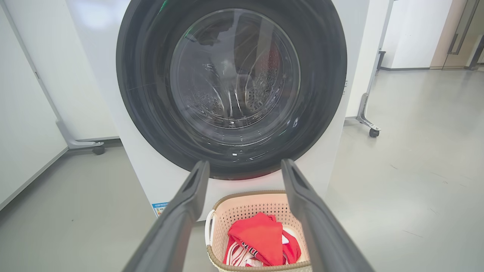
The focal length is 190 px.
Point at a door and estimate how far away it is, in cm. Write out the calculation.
Location: (143, 94)
Endpoints: (120, 89), (342, 89)
Size in the image = 342 - 120 = 222 px
Real size ≈ 44.8 cm
Distance = focal length × real size / size in the image = 190 × 44.8 / 222 = 38.3 cm
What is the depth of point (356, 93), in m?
1.102
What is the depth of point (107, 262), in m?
0.507
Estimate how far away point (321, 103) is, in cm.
40.9
